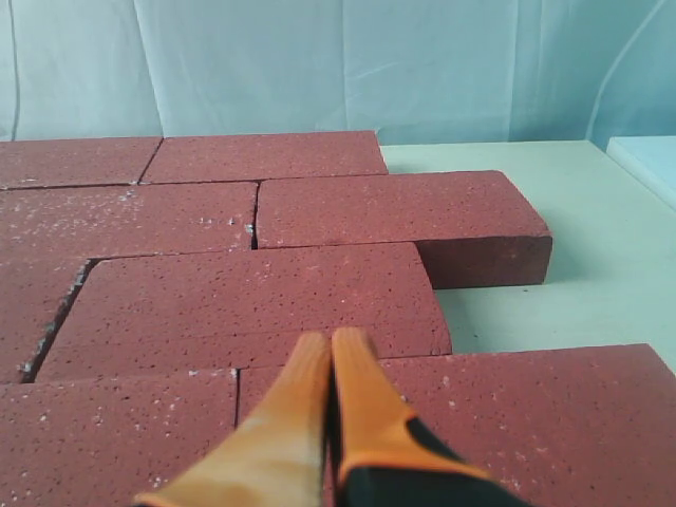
measured depth of pixel (503, 325)	40.1 centimetres
camera-to-pixel (554, 426) distance	25.9 centimetres
deeper object, pixel (421, 405) vs pixel (563, 214)	Pixel (563, 214)
